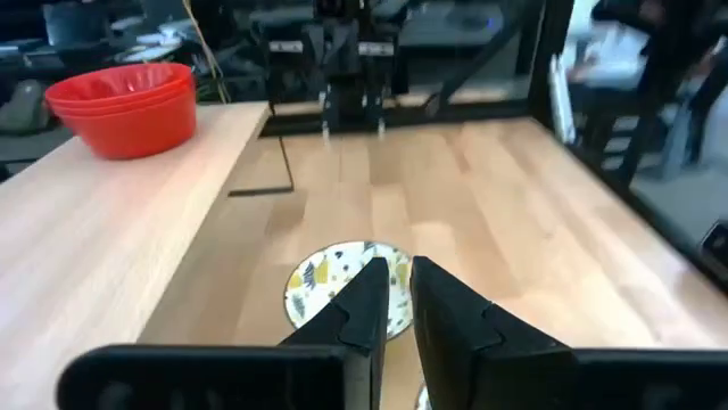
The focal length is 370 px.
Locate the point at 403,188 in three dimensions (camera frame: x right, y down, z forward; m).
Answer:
(0.053, -0.029, 0.548)

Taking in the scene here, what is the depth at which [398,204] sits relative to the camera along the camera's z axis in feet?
1.692

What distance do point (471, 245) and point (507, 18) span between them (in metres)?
0.457

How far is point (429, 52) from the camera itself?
3.488ft

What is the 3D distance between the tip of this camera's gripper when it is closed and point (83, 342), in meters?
0.166

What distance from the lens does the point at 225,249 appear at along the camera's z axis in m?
0.459

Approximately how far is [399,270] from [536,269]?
0.160 metres

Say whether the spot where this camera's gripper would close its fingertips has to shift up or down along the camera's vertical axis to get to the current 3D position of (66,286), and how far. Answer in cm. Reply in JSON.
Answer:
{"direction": "down", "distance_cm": 2.5}

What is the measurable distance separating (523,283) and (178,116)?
0.382 metres

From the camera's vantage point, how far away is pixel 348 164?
618 mm

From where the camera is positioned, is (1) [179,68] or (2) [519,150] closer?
(1) [179,68]

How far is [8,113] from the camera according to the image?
7.342 feet

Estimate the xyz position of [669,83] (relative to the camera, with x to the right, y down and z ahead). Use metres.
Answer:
(0.584, -0.241, 0.704)

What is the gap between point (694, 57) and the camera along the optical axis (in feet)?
2.149

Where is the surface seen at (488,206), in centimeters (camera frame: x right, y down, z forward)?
(16.4, -0.2, 49.9)

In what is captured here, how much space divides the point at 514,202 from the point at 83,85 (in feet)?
1.683

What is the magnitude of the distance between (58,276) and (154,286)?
0.208 ft

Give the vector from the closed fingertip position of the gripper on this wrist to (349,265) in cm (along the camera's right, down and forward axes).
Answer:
(-2.8, 3.9, 26.3)

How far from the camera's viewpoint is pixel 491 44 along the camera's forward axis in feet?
2.181

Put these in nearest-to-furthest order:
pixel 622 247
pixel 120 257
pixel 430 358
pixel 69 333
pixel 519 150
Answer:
pixel 430 358, pixel 69 333, pixel 120 257, pixel 622 247, pixel 519 150

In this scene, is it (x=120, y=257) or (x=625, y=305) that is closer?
(x=120, y=257)

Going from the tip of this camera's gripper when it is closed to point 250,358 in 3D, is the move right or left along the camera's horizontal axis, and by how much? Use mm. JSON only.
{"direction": "left", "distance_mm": 21}

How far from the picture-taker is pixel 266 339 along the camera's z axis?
34.8cm

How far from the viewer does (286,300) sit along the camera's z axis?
0.313 m

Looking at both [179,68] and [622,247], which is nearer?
[179,68]

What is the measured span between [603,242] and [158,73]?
528 millimetres

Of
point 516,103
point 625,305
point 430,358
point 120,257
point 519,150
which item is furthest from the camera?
point 516,103
